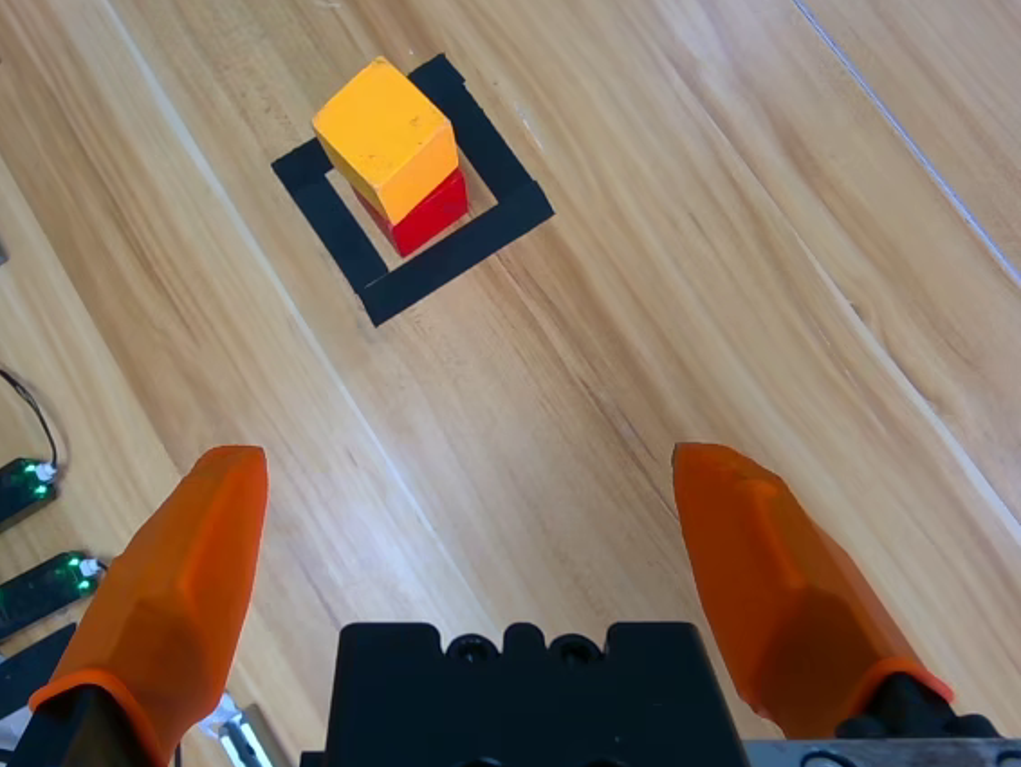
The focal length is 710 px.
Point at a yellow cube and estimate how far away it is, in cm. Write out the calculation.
Pixel: (381, 130)
Edge pixels: (342, 89), (433, 189)
Span in pixels = sqrt((433 - 342)^2 + (189 - 89)^2) = 135 px
Actual span ≈ 5.2 cm
Depth = focal length * actual span / span in pixels = 710 * 5.2 / 135 = 27.3 cm
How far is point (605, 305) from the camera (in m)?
0.33
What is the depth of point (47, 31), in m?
0.38
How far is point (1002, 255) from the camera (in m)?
0.32
